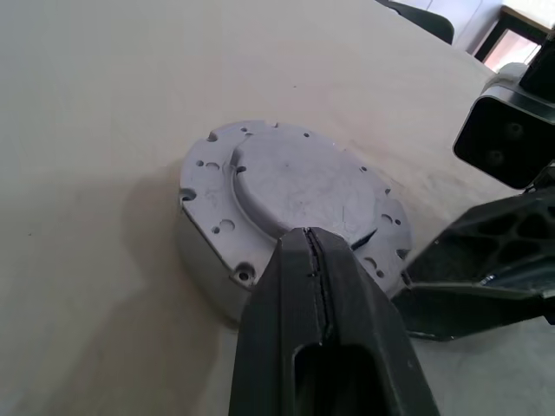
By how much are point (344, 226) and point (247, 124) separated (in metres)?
0.067

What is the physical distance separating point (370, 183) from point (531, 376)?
0.362 ft

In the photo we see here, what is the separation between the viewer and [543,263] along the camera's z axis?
8.8 cm

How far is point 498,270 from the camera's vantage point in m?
0.093

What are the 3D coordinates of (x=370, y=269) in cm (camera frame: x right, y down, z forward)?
(3.1, 2.0, 11.4)

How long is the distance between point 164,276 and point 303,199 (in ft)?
0.194

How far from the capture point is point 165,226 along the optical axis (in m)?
0.142

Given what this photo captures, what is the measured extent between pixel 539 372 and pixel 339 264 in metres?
0.143

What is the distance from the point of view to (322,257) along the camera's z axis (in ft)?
0.244

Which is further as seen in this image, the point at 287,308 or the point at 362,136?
the point at 362,136

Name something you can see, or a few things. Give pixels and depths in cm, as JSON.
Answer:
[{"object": "motor housing", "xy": [286, 204], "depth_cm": 11.9}]

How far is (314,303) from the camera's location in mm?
62

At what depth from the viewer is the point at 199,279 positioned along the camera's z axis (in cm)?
12.4

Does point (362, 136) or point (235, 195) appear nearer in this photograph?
point (235, 195)

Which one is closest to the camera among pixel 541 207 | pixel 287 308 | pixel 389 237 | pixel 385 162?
pixel 287 308

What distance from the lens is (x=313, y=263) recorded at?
0.240ft

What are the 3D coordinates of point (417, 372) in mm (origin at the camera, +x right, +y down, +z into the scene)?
(23, 27, 56)

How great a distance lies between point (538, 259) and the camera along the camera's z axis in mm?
88
